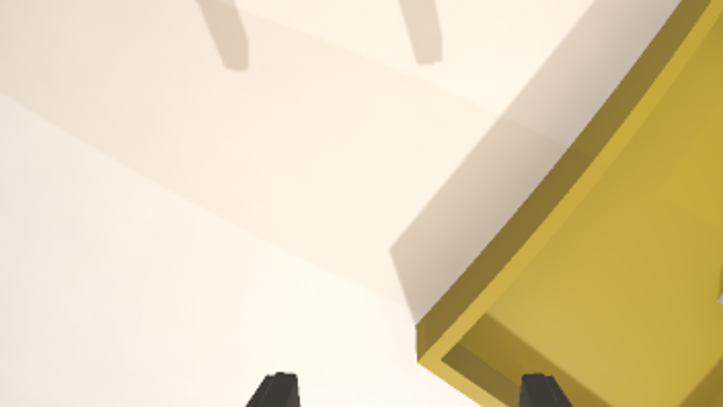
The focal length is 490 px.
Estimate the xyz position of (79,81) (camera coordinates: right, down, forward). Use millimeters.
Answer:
(-158, -66, 234)

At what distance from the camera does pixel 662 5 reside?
0.20 meters

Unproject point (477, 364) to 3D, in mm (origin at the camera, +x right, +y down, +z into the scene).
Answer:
(56, 80, 227)

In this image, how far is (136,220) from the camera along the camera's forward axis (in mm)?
245

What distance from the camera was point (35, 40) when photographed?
232 mm

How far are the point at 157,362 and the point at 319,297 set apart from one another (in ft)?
0.37

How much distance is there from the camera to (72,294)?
258mm

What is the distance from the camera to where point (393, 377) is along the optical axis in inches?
9.74

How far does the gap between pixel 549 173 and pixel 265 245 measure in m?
0.14

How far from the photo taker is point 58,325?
0.867 ft

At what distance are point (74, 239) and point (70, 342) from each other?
7.1 cm

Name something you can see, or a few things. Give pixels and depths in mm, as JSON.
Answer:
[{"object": "tray", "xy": [678, 235], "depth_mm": 216}]

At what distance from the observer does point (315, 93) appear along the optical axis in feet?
0.73

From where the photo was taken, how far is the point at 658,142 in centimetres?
20.9
